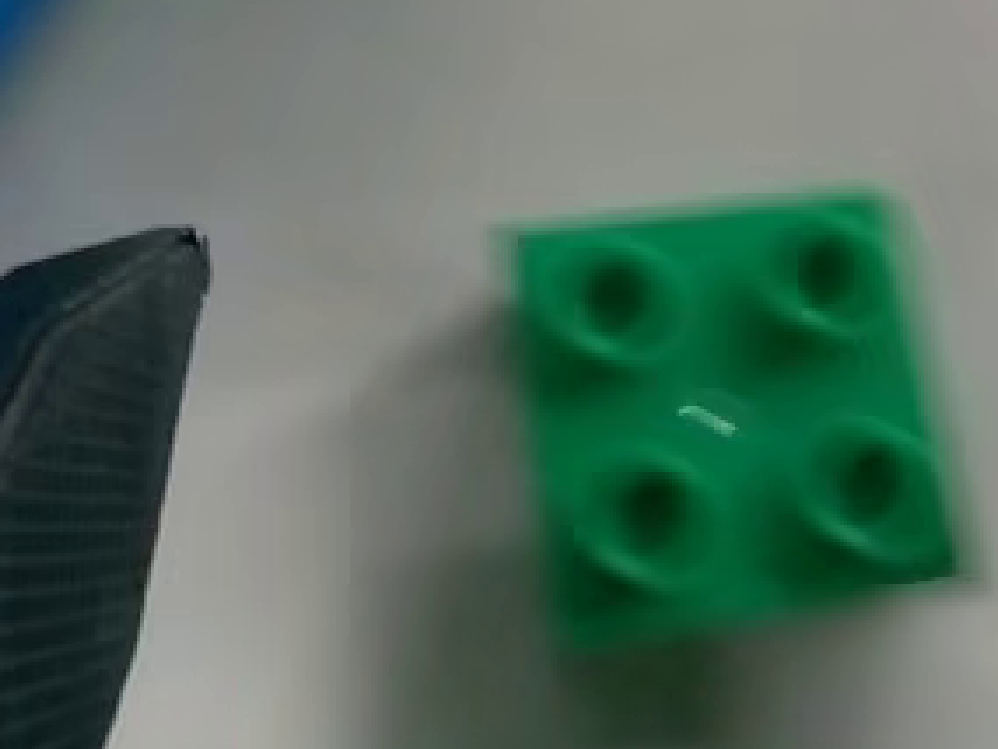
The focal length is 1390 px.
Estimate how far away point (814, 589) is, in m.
0.10
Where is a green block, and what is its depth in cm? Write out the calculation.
Location: (740, 414)
Edges: (699, 208), (761, 620)
Size in pixels = √((761 − 699)² + (620 − 208)²) = 417 px
Real size ≈ 3.2 cm
Distance from the camera = focal length × real size ÷ size in pixels = 1390 × 3.2 ÷ 417 = 10.7 cm
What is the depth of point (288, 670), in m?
0.11
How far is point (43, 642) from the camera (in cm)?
7.0
